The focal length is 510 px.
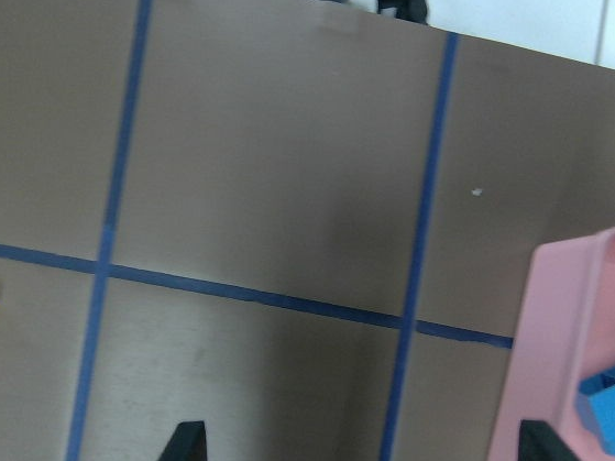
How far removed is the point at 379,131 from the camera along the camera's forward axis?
0.409 m

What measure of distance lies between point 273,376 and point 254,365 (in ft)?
0.057

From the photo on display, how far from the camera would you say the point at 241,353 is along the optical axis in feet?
1.317

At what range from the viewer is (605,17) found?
0.437 m

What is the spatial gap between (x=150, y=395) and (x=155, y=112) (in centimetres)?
21.9

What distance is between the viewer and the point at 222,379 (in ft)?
1.314

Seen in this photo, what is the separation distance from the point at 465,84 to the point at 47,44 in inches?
12.85

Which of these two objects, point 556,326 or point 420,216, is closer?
point 556,326

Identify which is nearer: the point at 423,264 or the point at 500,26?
the point at 423,264

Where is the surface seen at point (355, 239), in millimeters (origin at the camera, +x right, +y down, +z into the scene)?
(39, 7, 406)

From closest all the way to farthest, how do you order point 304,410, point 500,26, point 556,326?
point 556,326
point 304,410
point 500,26

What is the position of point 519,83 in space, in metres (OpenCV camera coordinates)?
(0.174, -0.121, 0.414)

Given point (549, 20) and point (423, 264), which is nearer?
point (423, 264)

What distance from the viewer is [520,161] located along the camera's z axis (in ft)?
1.356

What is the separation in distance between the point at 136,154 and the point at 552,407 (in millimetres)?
350

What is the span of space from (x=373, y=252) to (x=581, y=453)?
0.794ft

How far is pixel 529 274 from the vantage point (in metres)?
0.411

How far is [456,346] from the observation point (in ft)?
1.340

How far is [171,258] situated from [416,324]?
0.201m

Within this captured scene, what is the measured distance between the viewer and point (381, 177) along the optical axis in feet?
1.339

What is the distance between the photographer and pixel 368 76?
16.09 inches

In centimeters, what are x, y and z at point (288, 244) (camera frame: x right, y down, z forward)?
(-1.5, 1.1, 40.4)

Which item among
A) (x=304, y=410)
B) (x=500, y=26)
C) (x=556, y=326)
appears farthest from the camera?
(x=500, y=26)
